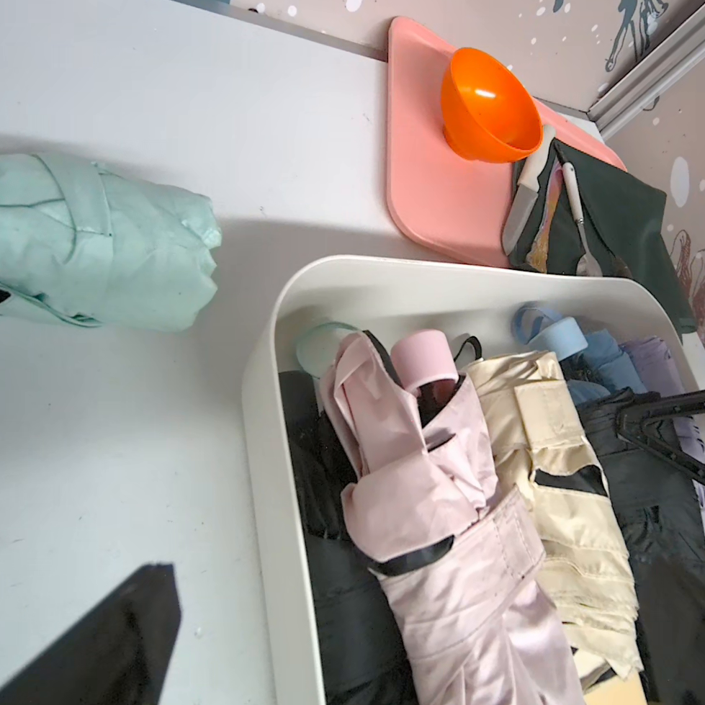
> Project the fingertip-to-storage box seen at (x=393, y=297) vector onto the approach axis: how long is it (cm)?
Along where the gripper points, the separation between its tips and the storage box is 21.6 cm.
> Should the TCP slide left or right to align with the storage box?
To line up with the storage box, the gripper must shift left.
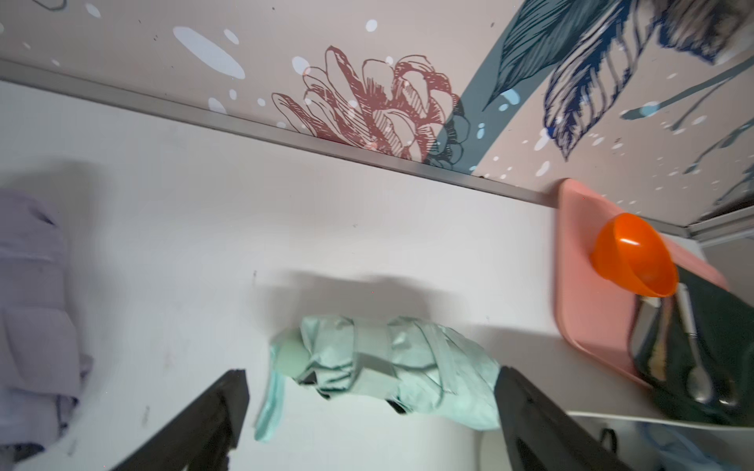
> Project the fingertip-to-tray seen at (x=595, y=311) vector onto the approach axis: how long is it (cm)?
Along where the gripper points, the separation between its tips and the tray is 22.1 cm.
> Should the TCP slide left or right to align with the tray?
To line up with the tray, the gripper must shift right.
